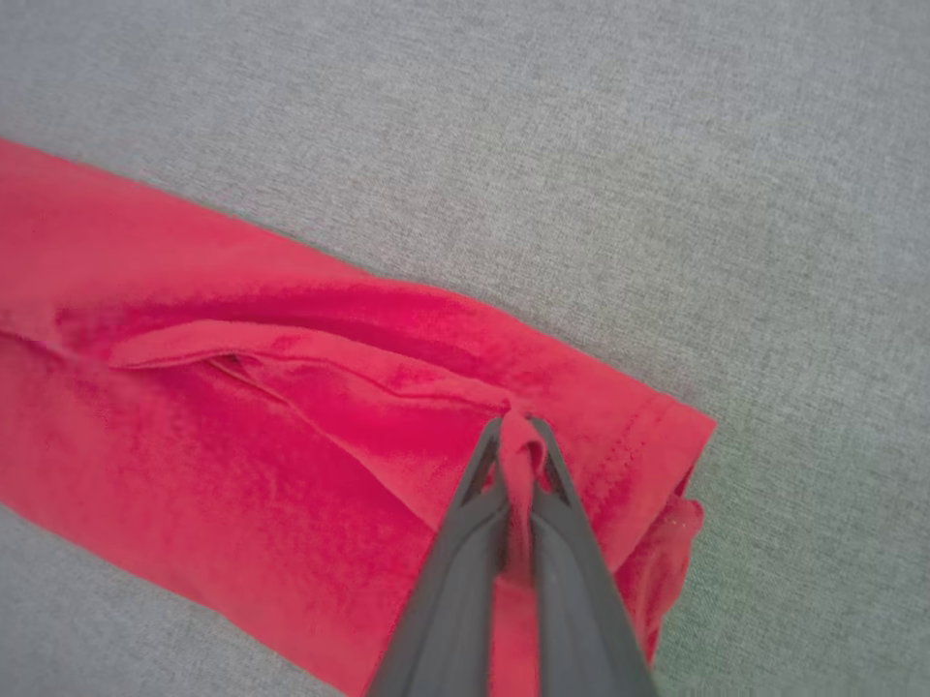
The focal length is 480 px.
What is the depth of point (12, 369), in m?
0.17
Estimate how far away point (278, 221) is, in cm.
18.2
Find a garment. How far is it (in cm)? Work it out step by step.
Location: (212, 398)
Opposite edges: (193, 599), (317, 252)
Size in pixels = √((317 − 193)² + (599 − 252)²) = 368 px
Real size ≈ 12.0 cm
Distance from the camera = focal length × real size ÷ size in pixels = 480 × 12.0 ÷ 368 = 15.7 cm
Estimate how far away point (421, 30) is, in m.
0.20
